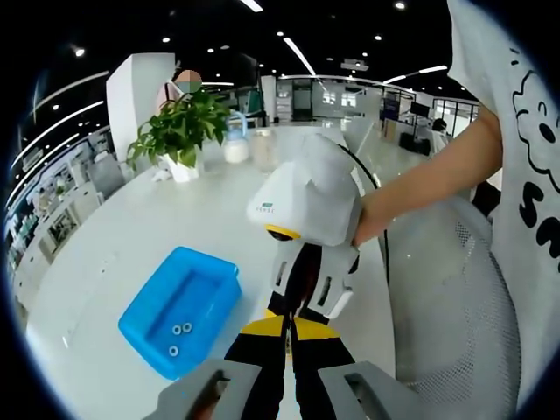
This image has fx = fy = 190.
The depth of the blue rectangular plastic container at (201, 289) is 25 cm.
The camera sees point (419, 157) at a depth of 365 cm.
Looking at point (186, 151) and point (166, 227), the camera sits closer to point (166, 227).
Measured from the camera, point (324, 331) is 9 cm away.
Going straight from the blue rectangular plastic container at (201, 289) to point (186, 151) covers 46 cm.
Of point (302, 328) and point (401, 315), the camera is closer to point (302, 328).
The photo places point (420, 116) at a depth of 333 cm.
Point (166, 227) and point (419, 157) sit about 517 cm from each other.
